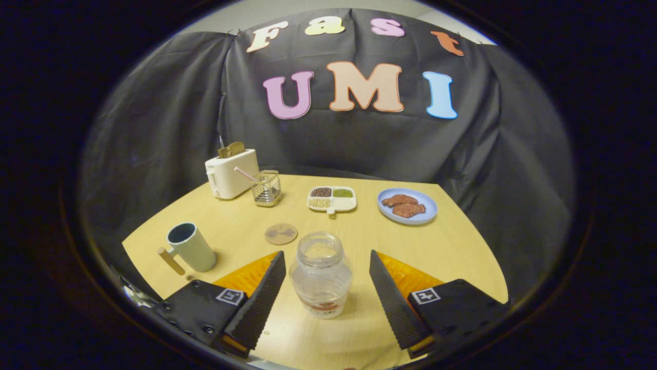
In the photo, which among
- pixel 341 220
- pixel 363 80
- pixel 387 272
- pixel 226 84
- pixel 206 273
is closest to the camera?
pixel 387 272

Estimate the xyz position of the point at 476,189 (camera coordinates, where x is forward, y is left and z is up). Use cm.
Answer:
(65.1, -76.4, 1.3)

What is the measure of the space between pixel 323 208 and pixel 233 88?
43.44 inches

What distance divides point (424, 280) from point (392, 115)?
0.783 metres

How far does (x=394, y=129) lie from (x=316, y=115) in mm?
394

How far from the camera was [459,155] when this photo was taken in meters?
0.645

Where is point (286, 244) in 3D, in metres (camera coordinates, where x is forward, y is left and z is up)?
(0.374, 0.110, -0.146)

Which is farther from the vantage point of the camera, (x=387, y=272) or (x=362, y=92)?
(x=362, y=92)

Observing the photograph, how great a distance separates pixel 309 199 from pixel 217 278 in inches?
14.96

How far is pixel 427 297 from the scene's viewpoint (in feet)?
0.204

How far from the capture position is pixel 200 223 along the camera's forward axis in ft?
1.406

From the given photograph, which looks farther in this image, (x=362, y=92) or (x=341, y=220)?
(x=362, y=92)

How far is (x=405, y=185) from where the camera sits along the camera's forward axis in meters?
0.651

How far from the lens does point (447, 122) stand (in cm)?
60.6

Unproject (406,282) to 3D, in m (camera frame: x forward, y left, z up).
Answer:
(0.090, -0.050, -0.070)

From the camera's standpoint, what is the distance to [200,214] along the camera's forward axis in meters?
0.473

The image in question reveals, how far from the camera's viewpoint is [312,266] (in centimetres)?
13.1

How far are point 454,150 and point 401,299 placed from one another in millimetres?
856

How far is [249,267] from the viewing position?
107 millimetres

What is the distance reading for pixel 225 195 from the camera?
55.0 cm

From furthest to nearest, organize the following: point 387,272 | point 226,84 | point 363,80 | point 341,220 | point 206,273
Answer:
point 226,84 > point 363,80 > point 341,220 > point 206,273 > point 387,272

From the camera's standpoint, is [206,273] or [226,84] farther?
[226,84]

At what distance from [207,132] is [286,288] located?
116.7 centimetres
